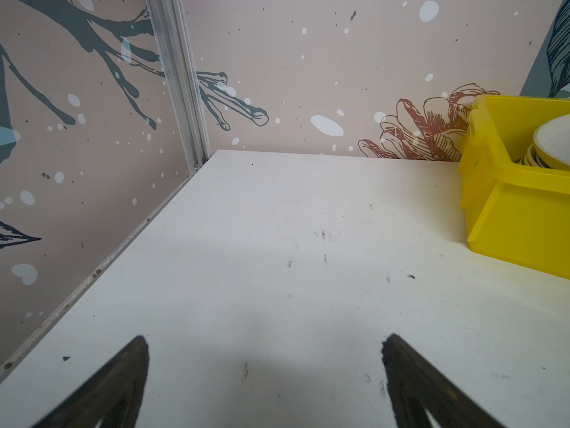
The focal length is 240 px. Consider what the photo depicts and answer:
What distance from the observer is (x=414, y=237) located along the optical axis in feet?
0.969

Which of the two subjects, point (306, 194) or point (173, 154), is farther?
point (173, 154)

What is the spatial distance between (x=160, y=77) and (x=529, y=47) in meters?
0.560

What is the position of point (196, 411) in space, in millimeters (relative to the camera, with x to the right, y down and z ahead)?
(-61, 126, 162)

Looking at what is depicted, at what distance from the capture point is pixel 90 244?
30.4 centimetres

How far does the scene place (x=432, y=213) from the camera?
1.072 feet

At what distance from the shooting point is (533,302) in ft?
0.760

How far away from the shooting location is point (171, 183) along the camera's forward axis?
18.14 inches

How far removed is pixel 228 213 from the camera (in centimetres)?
33.5

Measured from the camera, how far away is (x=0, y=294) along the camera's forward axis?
217mm

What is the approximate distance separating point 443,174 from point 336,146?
179 mm

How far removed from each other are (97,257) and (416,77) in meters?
0.544

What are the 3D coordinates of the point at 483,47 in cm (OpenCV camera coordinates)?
(28.4, -22.4, 36.8)

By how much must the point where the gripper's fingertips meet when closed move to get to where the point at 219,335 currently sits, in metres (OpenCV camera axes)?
(-0.047, 0.047, 0.108)

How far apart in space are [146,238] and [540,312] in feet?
1.316

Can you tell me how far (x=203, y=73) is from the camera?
1.439ft

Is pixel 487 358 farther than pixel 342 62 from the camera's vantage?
No

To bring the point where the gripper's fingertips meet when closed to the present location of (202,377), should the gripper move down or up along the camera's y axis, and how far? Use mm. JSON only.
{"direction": "down", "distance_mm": 66}

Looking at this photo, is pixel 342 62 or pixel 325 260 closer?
pixel 325 260

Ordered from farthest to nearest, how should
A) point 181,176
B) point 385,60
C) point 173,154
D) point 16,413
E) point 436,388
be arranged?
1. point 181,176
2. point 173,154
3. point 385,60
4. point 16,413
5. point 436,388

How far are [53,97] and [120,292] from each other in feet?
0.713

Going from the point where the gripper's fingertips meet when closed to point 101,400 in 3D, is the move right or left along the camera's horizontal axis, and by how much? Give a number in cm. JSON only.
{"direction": "left", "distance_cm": 4.3}

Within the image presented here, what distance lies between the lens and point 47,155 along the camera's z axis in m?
0.244

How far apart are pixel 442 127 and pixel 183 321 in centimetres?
47.4

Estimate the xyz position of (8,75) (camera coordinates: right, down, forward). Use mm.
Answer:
(-266, -124, 205)

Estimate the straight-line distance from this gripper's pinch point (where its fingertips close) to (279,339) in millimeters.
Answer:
116

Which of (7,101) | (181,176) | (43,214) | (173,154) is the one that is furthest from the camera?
(181,176)
